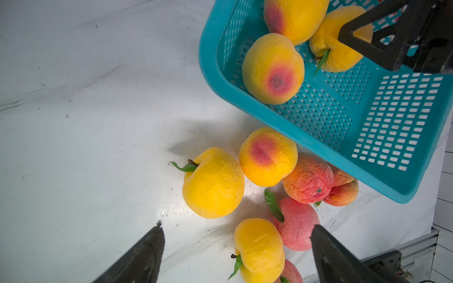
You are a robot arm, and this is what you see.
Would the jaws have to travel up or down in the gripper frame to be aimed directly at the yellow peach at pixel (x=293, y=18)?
up
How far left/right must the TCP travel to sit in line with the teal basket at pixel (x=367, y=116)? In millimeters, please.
right 261 millimeters
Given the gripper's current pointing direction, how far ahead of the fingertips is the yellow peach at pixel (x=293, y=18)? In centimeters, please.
approx. 16.2 centimeters
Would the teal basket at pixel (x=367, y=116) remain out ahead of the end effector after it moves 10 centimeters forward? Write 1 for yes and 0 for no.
1
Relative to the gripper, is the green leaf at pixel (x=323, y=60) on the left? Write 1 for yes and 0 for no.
0
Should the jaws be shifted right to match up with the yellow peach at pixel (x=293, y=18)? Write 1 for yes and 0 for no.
1
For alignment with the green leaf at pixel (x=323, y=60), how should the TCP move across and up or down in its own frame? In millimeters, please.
right 136 millimeters, then up 82 millimeters
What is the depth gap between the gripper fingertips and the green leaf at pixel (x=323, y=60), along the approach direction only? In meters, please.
approx. 0.200 meters
